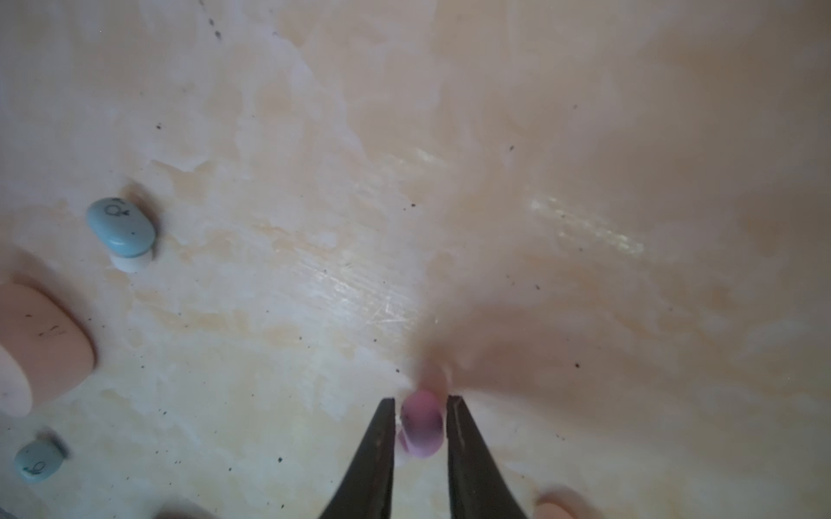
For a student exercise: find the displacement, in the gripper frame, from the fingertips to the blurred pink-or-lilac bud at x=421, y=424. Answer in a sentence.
The fingertips will meet the blurred pink-or-lilac bud at x=421, y=424 after a gripper-frame move of 0.0 inches right, 0.1 inches down and 0.0 inches back.
